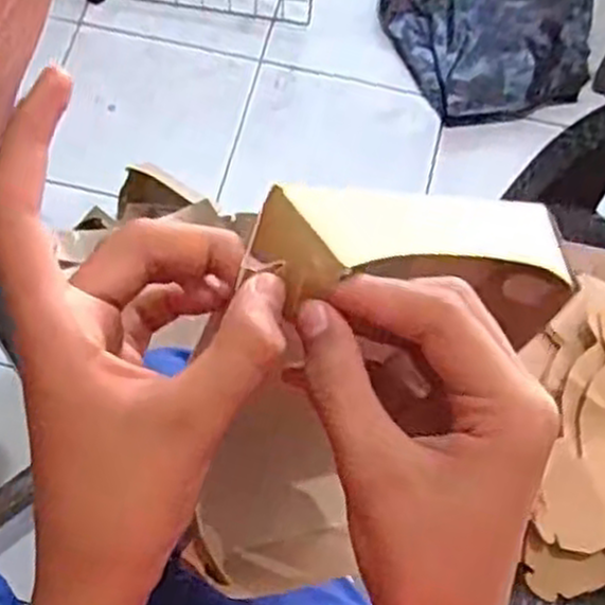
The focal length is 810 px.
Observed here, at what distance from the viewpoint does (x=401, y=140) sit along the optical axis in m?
1.371

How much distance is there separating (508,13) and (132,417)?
4.577ft

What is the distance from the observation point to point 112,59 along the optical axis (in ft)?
4.526

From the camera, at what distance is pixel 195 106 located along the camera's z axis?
1.363 metres

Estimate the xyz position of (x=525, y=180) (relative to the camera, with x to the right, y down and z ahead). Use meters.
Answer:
(0.230, -0.117, 0.906)

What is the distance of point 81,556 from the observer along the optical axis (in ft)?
0.810

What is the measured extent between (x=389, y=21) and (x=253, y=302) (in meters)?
1.300

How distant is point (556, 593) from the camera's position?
691 mm

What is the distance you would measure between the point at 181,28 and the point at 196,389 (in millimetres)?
1306

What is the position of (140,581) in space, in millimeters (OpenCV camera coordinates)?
(-54, 93, 253)

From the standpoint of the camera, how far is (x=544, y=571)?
69.0 centimetres

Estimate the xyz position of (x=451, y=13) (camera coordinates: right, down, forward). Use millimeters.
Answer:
(241, -459, 1485)

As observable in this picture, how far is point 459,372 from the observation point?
24.8cm

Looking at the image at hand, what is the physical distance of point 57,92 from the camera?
0.795 feet

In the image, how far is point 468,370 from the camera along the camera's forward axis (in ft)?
0.813
